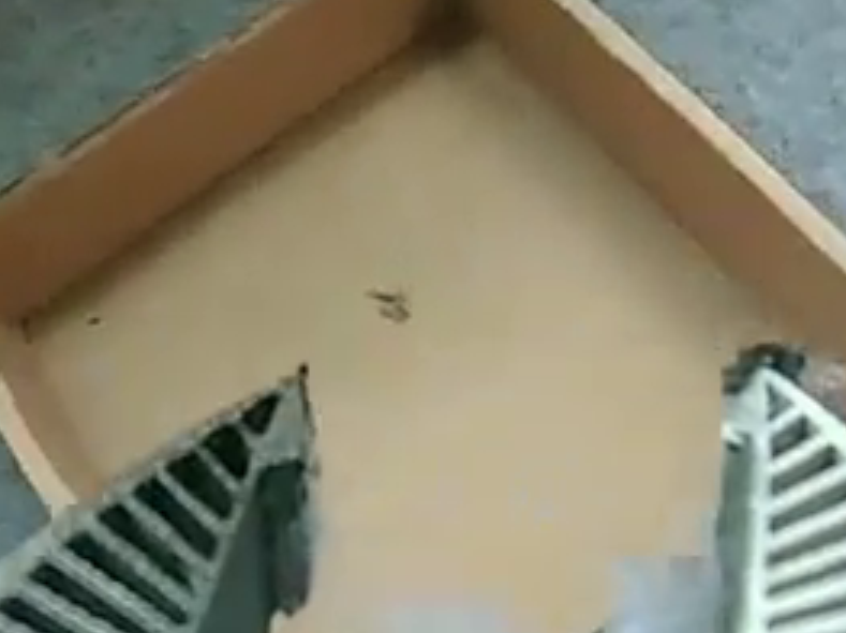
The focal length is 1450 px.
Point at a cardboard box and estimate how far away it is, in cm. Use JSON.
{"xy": [435, 187], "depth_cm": 35.3}
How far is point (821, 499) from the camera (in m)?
0.109
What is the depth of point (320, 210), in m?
0.356
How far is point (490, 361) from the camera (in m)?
0.329
